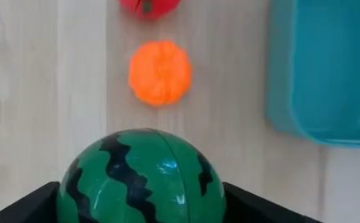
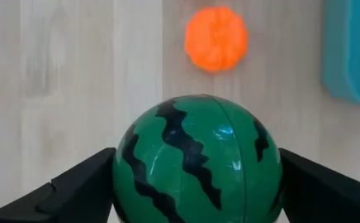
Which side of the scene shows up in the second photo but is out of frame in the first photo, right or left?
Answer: left
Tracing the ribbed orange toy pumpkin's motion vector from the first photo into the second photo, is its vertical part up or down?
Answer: up
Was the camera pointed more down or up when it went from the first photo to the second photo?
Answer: down
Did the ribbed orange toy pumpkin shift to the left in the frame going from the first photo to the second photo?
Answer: no
